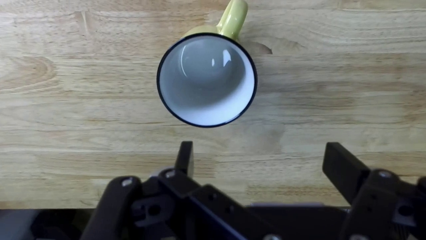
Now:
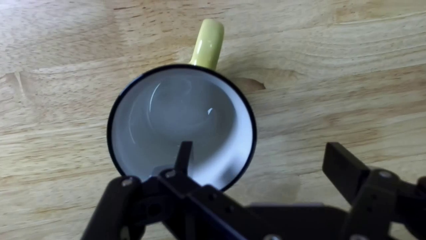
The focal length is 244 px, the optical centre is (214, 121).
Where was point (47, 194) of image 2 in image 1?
[96, 108]
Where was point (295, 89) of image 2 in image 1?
[295, 58]
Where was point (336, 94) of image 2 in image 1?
[327, 66]
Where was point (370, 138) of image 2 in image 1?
[346, 105]
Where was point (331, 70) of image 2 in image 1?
[327, 47]
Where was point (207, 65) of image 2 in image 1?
[231, 35]
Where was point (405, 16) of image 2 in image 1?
[397, 11]
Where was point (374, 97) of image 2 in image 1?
[356, 73]
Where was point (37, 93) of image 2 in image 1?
[97, 30]
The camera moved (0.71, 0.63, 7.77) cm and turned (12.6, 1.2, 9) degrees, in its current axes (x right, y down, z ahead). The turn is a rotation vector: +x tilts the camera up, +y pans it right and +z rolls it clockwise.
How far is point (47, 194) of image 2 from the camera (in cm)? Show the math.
Same point in image 1: (96, 108)
Lens distortion: small
Corrected for the turn = (96, 108) rotated by (-12.6, -1.2, -9) degrees = (91, 182)
Shift in x = 91 − 47 = 44 px
Pixels from centre = 91 − 214 = -123 px
Depth = (focal length × move right − pixels from centre × move ahead) ÷ shift = (244 × 0.71 − (-123) × 7.77) ÷ 44 = (173.24 − (-955.71)) ÷ 44 = 1128.95 ÷ 44 = 25.7 cm
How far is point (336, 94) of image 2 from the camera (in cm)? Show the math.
Same point in image 1: (327, 66)
Lens distortion: small
Corrected for the turn = (327, 66) rotated by (-12.6, -1.2, -9) degrees = (312, 105)
Shift in x = 312 − 336 = -24 px
Pixels from centre = 312 − 214 = 98 px
Depth = (focal length × move right − pixels from centre × move ahead) ÷ shift = (244 × 0.71 − 98 × 7.77) ÷ (-24) = (173.24 − 761.46) ÷ (-24) = -588.22 ÷ (-24) = 24.5 cm
